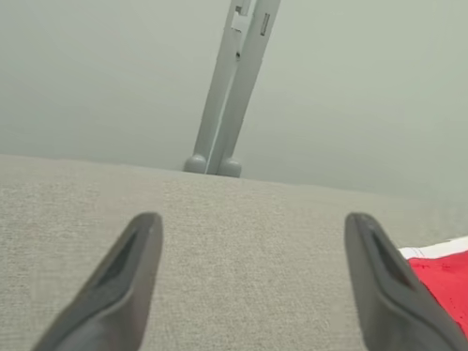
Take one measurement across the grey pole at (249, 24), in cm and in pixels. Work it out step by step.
True size ≈ 7.6 cm
Opposite edges: (227, 19), (272, 31)
Apparent size = √((272 − 227)² + (31 − 19)²) = 47 px
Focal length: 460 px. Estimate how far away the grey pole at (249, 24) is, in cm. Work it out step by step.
Distance from the camera = focal length × true size / apparent size = 460 × 7.6 / 47 = 74.4 cm
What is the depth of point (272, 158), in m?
0.87
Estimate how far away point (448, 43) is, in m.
0.81
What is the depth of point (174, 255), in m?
0.34
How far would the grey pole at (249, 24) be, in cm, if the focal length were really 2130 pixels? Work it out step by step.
Distance from the camera = focal length × true size / apparent size = 2130 × 7.6 / 47 = 344.4 cm
